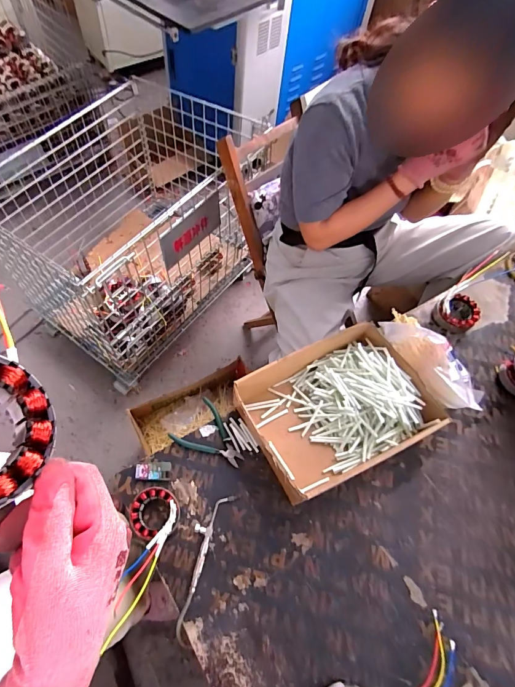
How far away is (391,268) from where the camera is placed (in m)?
1.12

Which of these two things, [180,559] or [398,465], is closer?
[180,559]

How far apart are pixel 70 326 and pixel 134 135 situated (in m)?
0.81

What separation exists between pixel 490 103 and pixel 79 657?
951 millimetres

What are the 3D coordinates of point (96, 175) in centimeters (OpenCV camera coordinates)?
(-64.0, -64.1, 139.2)

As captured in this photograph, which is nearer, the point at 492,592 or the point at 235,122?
the point at 492,592

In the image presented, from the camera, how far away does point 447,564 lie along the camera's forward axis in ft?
2.09

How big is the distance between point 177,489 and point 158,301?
655mm

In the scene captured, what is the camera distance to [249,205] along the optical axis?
1.11 m

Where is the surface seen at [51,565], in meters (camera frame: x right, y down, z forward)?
(-0.107, 0.115, 0.159)

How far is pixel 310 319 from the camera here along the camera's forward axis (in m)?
1.00

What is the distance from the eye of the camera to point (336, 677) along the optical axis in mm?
528

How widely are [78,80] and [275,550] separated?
2.15m

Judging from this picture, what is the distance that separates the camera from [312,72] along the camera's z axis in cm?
185.6

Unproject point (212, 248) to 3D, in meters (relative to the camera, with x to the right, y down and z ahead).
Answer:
(-0.170, -0.311, 1.263)

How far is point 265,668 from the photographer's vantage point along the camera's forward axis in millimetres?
518

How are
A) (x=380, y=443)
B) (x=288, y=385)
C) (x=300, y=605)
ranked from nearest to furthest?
(x=300, y=605) → (x=380, y=443) → (x=288, y=385)

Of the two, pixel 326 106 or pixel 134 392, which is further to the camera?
pixel 134 392

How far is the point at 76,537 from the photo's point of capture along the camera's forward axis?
0.588 feet

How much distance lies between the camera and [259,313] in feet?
5.12

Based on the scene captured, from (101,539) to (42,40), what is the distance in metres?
2.72

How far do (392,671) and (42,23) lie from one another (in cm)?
287.2

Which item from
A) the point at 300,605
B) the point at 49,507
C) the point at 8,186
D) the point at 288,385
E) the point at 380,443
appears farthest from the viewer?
the point at 8,186
